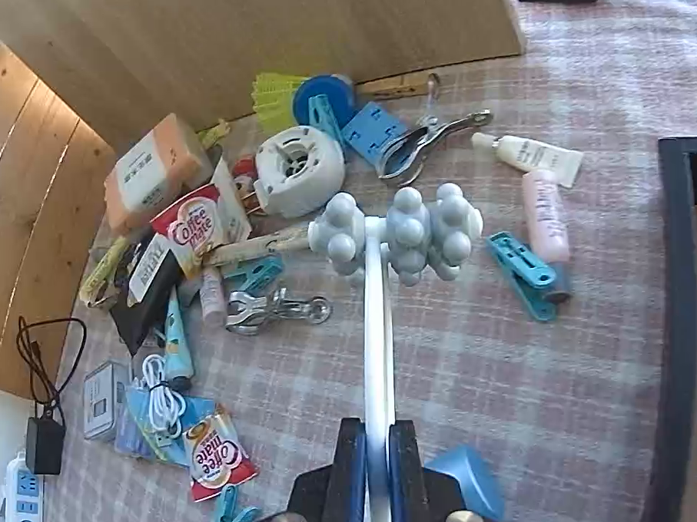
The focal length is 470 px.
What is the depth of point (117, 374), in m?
0.39
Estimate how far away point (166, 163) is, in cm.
38.0
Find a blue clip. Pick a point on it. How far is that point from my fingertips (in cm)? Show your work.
Where the fingertips would meet: at (381, 437), depth ~ 12.9 cm
Blue clip: at (530, 277), depth ~ 21.1 cm
Forward = object depth - fingertip depth = 21.1 - 12.9 = 8.2 cm
Right of the fingertips ~ 7.0 cm
Down from the fingertips ~ -5.0 cm
Straight-line distance = sqrt(forward**2 + right**2 + down**2) = sqrt(8.2**2 + 7.0**2 + (-5.0)**2) = 11.9 cm
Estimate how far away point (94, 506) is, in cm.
39.0
